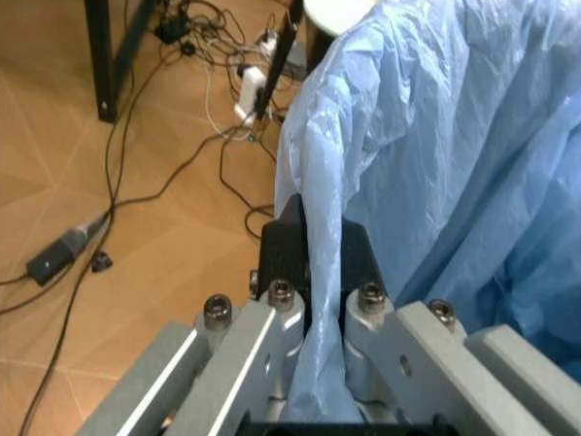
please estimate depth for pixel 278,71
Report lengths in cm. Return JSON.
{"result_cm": 107.5}
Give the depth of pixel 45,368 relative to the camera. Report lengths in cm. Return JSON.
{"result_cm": 71.5}
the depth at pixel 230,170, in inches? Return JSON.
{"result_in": 46.7}
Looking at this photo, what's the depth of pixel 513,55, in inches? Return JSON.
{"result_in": 5.3}
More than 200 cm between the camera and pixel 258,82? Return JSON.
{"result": false}
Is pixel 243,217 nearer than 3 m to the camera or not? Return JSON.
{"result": true}
